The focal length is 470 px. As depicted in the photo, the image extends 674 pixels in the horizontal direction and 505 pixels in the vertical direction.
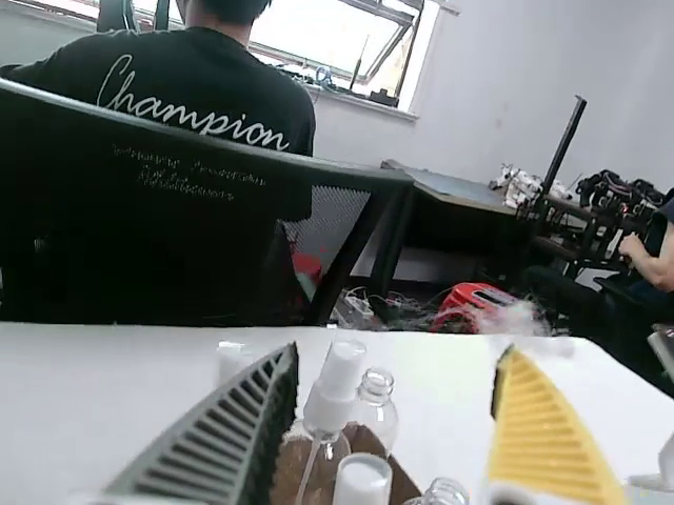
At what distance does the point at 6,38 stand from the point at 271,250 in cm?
165.5

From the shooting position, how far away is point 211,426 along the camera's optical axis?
3.51 inches

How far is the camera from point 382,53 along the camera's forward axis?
2148mm

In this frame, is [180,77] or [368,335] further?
[180,77]

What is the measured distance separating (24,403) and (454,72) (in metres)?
2.234

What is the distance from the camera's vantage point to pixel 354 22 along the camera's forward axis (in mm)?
2067

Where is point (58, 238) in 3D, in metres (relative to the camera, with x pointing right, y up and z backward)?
(-0.323, 0.017, -0.552)

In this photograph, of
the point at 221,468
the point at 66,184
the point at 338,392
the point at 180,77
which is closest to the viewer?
the point at 221,468

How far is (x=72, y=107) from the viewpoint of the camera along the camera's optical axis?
0.430 meters

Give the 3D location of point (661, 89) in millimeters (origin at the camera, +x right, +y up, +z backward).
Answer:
(1785, 902, -2617)

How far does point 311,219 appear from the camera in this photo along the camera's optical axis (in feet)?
1.975

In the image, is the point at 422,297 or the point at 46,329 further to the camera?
the point at 422,297

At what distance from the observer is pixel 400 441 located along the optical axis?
0.407 m

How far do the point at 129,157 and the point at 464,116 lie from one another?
6.902 ft

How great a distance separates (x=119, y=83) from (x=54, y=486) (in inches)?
23.59

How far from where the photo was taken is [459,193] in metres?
2.034

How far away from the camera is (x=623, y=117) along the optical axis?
261.5cm

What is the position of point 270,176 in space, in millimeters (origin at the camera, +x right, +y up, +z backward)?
(-75, 85, -524)

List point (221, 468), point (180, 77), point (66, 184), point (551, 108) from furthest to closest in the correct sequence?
point (551, 108) > point (180, 77) > point (66, 184) > point (221, 468)

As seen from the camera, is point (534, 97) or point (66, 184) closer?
point (66, 184)

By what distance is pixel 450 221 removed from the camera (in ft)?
7.643

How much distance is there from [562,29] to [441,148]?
0.808 meters

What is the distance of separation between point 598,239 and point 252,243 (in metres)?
1.621
